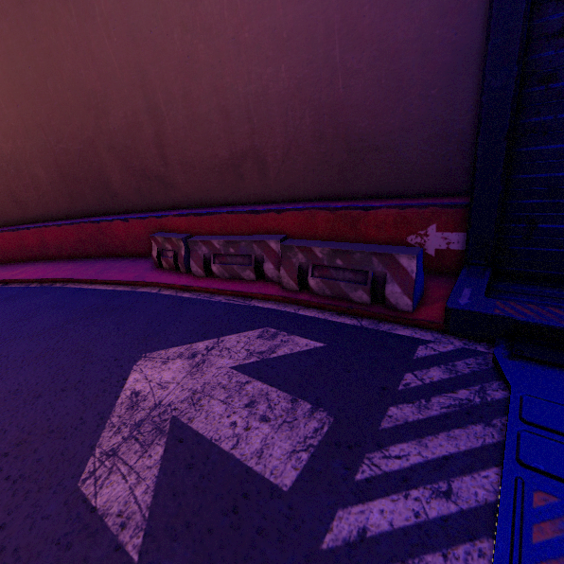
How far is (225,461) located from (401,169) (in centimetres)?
547

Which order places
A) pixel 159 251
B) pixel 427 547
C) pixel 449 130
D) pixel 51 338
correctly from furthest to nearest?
1. pixel 159 251
2. pixel 51 338
3. pixel 449 130
4. pixel 427 547

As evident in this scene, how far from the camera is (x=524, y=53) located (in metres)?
3.74

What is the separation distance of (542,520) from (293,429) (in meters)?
2.04

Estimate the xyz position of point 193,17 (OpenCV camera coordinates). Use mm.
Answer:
(-1860, -5576, 6420)

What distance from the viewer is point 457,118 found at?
486cm

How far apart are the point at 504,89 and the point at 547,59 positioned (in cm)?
50

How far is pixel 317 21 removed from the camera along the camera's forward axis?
538cm

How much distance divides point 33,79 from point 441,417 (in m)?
12.8

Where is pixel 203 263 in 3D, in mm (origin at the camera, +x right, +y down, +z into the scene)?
(-1810, -430, 7075)

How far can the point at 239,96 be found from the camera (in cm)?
670

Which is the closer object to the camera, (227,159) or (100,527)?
(100,527)

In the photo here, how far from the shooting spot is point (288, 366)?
4.10 metres

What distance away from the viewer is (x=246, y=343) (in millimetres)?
4734

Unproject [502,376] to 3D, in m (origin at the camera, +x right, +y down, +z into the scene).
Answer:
(2.45, 1.04, 3.31)

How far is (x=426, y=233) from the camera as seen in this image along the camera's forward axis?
5334 millimetres

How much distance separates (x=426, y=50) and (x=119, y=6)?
22.9 ft

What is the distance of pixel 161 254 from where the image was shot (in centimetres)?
809

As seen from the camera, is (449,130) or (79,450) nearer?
(79,450)

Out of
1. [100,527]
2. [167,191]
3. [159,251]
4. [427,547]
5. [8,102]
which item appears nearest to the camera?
[427,547]

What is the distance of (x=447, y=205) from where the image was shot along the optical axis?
4.97 meters

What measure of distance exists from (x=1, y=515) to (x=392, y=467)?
3660 millimetres

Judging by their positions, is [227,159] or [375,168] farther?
[227,159]
